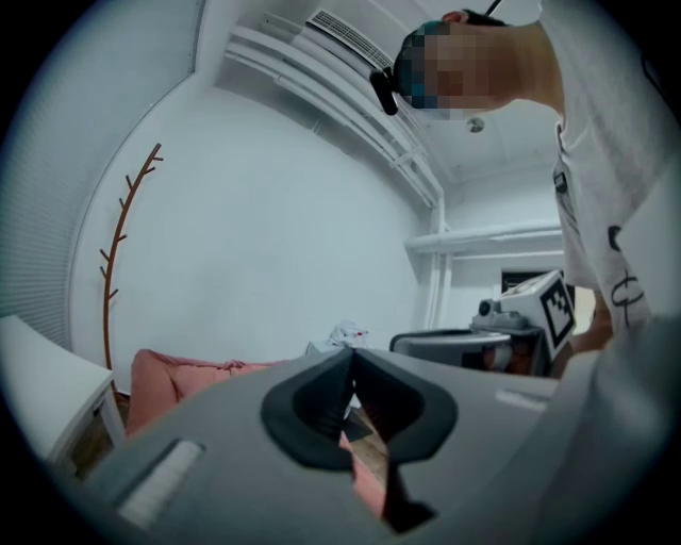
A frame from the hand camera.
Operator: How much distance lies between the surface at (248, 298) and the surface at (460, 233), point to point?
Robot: 2.0 m.
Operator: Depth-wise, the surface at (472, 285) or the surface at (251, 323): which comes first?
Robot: The surface at (251, 323).
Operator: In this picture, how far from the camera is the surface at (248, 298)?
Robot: 1.0 m.
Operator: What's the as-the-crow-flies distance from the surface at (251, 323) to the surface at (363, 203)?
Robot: 1.5 m.
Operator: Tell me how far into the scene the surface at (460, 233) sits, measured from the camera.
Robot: 1.5 m.
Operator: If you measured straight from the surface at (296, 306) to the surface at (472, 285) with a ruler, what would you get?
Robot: 2.0 m.
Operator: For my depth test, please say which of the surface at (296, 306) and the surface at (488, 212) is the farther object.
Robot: The surface at (488, 212).
